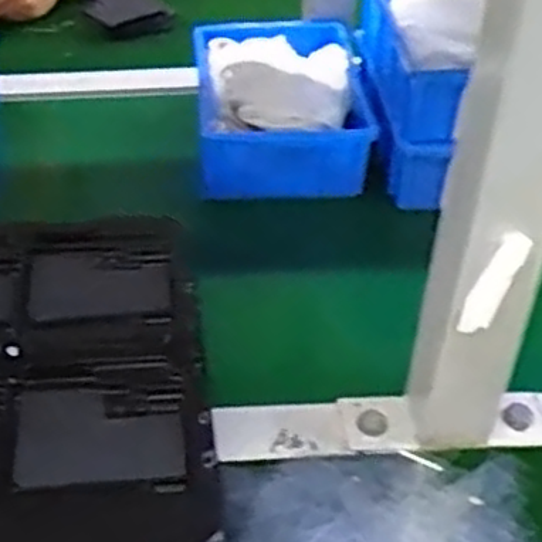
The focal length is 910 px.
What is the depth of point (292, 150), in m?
0.744
